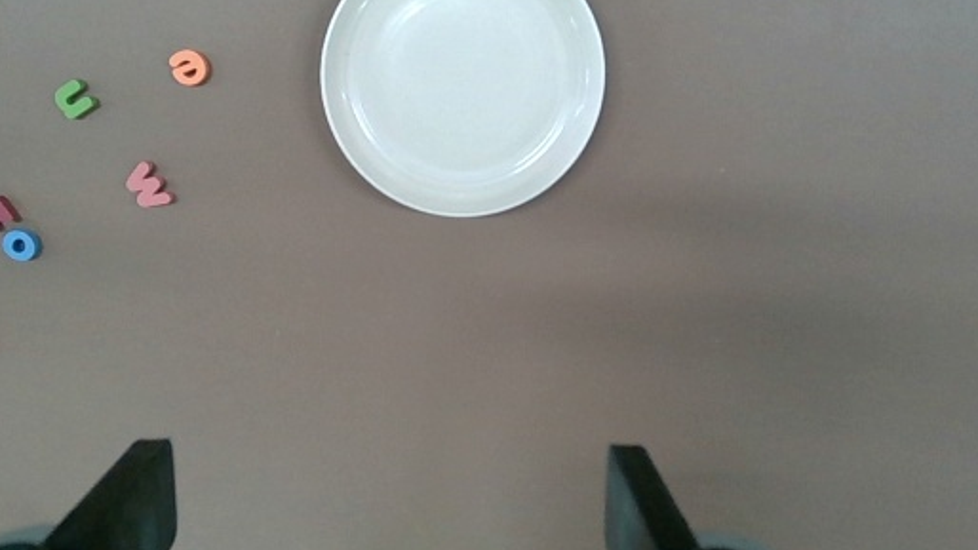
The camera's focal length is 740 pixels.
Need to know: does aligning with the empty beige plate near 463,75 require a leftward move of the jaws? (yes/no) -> No
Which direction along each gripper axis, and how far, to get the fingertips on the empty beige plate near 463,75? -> Right 2.7 cm, then up 10.1 cm, then forward 38.4 cm
